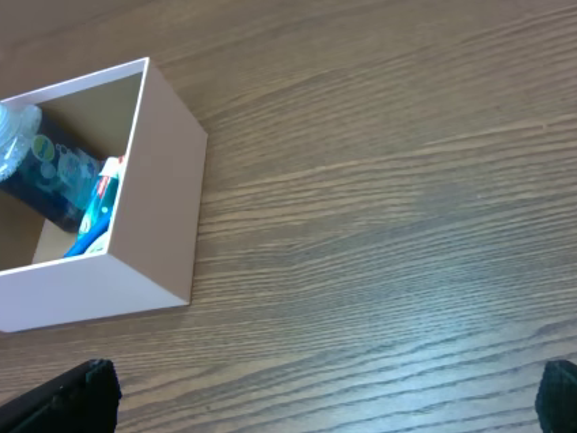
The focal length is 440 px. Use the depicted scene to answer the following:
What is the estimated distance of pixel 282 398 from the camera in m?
0.305

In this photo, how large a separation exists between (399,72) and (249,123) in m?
0.156

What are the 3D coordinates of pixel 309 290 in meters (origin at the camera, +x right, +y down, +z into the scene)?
(0.017, 0.057, 0.338)

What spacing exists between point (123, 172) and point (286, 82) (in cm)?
21.7

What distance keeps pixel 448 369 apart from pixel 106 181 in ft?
1.135

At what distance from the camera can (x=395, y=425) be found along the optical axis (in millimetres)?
272

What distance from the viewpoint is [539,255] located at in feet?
0.959

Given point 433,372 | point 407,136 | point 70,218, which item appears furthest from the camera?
point 70,218

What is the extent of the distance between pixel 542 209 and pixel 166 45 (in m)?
0.483

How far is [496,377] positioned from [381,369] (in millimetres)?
72

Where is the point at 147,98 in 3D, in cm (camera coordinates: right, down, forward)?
(-11.2, -9.5, 36.6)

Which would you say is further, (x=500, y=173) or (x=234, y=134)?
(x=234, y=134)

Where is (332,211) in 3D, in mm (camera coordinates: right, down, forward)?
(38, -4, 367)

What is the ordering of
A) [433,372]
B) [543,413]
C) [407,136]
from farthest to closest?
[407,136]
[433,372]
[543,413]

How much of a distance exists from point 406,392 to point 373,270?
0.090m

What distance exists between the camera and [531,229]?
30.3 cm

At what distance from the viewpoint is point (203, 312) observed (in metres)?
0.361

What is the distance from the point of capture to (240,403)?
0.313 metres

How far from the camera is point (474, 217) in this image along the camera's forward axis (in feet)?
1.058

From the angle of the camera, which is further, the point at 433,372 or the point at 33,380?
the point at 33,380

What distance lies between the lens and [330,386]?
29.8 cm

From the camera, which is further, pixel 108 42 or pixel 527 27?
pixel 108 42

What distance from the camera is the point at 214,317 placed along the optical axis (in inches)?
13.97
